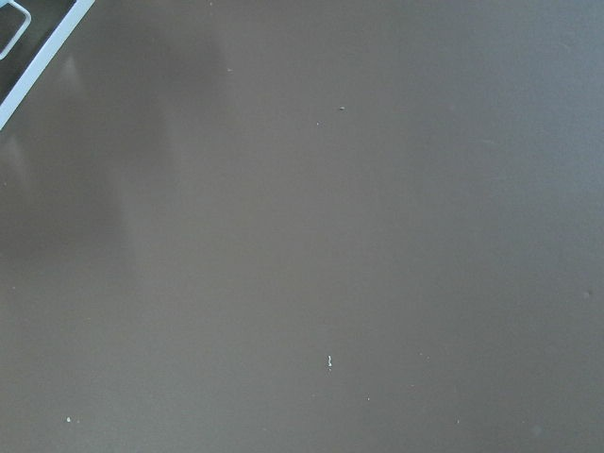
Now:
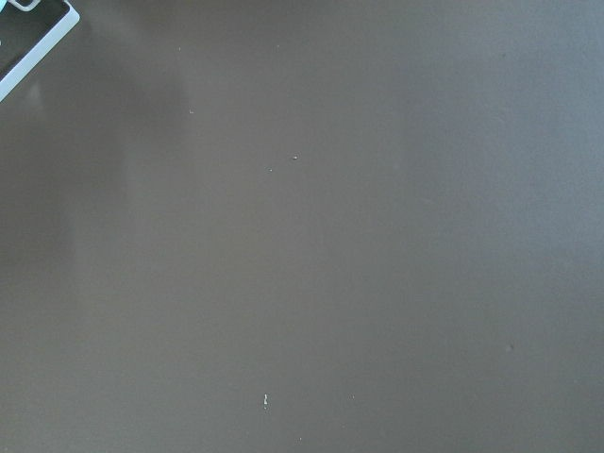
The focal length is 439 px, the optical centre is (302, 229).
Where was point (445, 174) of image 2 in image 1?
[507, 111]
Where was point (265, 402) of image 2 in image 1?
[329, 364]
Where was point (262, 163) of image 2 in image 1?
[307, 117]
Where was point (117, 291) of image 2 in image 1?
[171, 261]
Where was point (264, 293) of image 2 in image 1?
[320, 253]
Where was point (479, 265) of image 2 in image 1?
[550, 208]
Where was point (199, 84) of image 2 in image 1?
[234, 39]
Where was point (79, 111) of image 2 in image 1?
[116, 81]
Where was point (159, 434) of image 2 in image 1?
[225, 401]
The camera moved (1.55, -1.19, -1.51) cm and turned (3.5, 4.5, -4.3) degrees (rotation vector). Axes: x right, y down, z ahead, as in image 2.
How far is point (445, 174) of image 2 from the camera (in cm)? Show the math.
In image 1: (507, 111)
Lens distortion: small
Corrected for the turn = (507, 111) rotated by (-3.5, -4.5, 4.3) degrees = (471, 156)
Disparity in x = 471 − 445 = 26 px
Pixels from centre = 471 − 302 = 169 px
Depth = (focal length × move right − pixels from centre × move ahead) / disparity = (439 × 1.55 − 169 × (-1.51)) / 26 = (680.45 − (-255.19)) / 26 = 935.64 / 26 = 36.0 cm
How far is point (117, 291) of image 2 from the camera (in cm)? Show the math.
In image 1: (171, 261)
Lens distortion: small
Corrected for the turn = (171, 261) rotated by (-3.5, -4.5, 4.3) degrees = (128, 278)
Disparity in y = 278 − 291 = -13 px
Pixels from centre = 278 − 229 = 49 px
Depth = (focal length × move down − pixels from centre × move ahead) / disparity = (439 × (-1.19) − 49 × (-1.51)) / (-13) = (-522.41 − (-73.99)) / (-13) = -448.42 / (-13) = 34.5 cm
